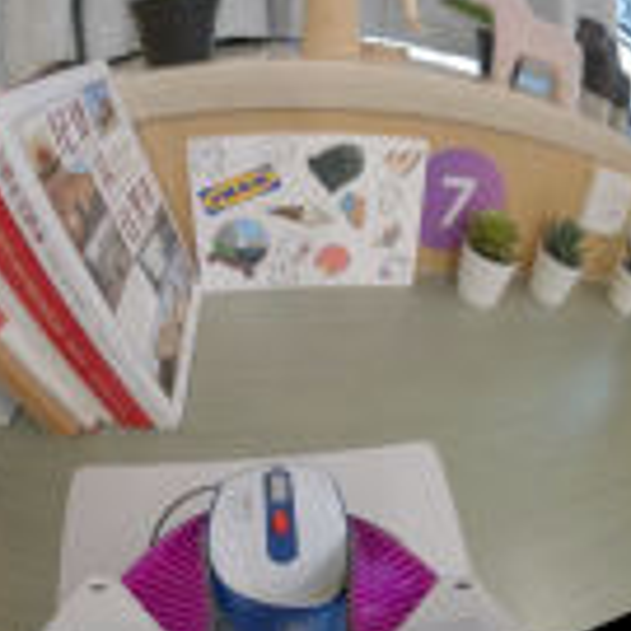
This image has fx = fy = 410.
Operator: Which is the more faraway one, point (x=268, y=544) or point (x=413, y=320)?
Robot: Point (x=413, y=320), it's more distant.
Operator: Which is the more faraway one, point (x=30, y=179) or point (x=67, y=259)?
Robot: Point (x=67, y=259), it's more distant.
Operator: Which is the more faraway one, point (x=184, y=474) or point (x=236, y=292)?
Robot: Point (x=236, y=292), it's more distant.
